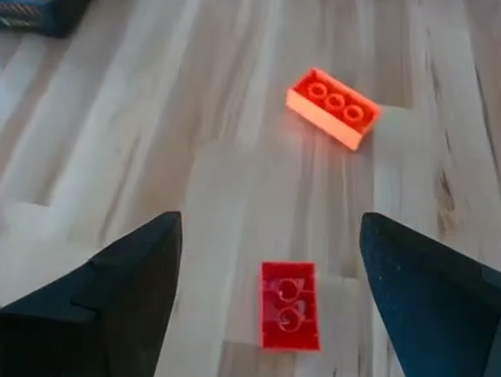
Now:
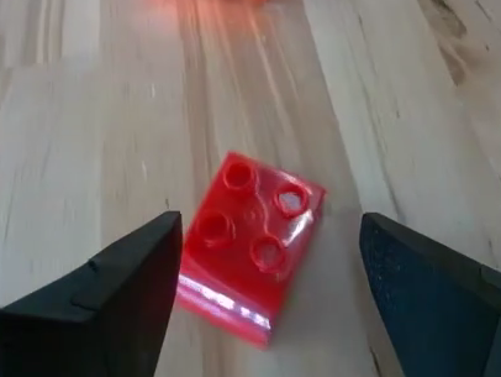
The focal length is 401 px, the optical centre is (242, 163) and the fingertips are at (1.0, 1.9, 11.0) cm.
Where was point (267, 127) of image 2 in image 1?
[336, 229]
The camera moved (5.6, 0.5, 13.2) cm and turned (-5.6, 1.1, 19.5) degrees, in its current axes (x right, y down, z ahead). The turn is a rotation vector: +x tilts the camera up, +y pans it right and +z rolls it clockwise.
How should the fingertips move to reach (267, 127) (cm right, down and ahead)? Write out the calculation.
Match in image 1: (336, 229)
Lens distortion: small
Corrected for the turn = (336, 229) rotated by (5.6, -1.1, -19.5) degrees = (337, 156)
Shift in x = 337 - 267 = 70 px
Pixels from centre = 337 - 242 = 95 px
Depth = (focal length · move right - pixels from centre · move ahead) / shift = (401 · 5.6 - 95 · 13.2) / 70 = (2245.6 - 1254) / 70 = 991.6 / 70 = 14.2 cm
Right of the camera = (x - centre x) · depth / focal length = (267 - 242) · 14.2 / 401 = 0.9 cm
Down from the camera = (y - centre y) · depth / focal length = (127 - 163) · 14.2 / 401 = -1.3 cm
From the fingertips = (right, down, depth) - fingertips = (0.9, -1.3, 14.2) - (1.0, 1.9, 11.0) = (-0.1, -3.2, 3.2) cm
Would the fingertips close on that exact spot? no
